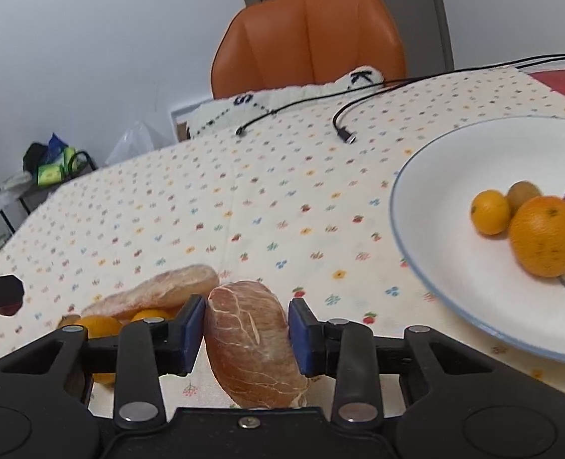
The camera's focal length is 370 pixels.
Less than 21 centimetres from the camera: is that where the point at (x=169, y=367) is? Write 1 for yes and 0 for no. 1
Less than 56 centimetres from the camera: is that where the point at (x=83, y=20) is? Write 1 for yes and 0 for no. 0
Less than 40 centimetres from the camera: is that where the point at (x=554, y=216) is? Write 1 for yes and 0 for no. 1
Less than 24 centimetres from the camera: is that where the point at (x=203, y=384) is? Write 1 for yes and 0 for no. 1
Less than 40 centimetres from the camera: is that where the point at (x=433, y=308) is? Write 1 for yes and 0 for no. 1
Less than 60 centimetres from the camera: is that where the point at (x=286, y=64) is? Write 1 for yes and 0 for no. 0
